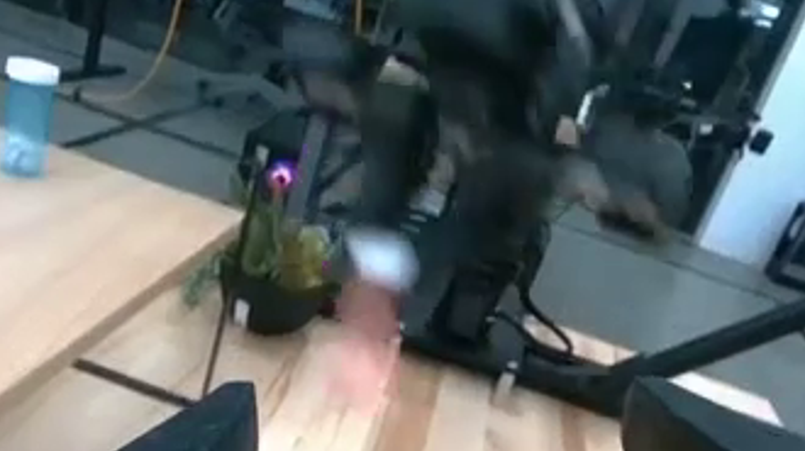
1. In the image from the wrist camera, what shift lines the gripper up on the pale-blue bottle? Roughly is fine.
8 in left, 1 in up
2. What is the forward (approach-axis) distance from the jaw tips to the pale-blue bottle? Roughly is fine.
14 in
